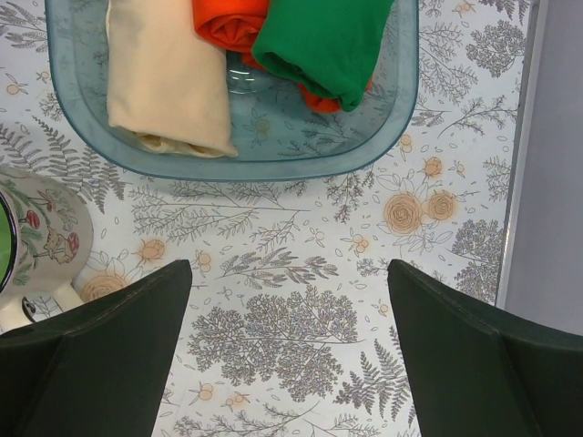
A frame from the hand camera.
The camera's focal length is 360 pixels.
1. Question for the scene: gripper goes 10 centimeters ahead in its facing direction — is the cloth at (x=167, y=90) still beyond it?
(a) Yes
(b) No
(a)
2. If the gripper were to line up with the cloth at (x=167, y=90), would it shift left or right?
(a) right
(b) left
(b)
